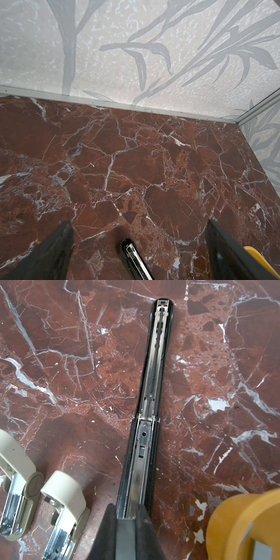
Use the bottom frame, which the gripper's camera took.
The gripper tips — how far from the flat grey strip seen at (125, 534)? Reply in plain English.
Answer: Distance from the fingertips to the flat grey strip seen at (125, 534): 1.6 centimetres.
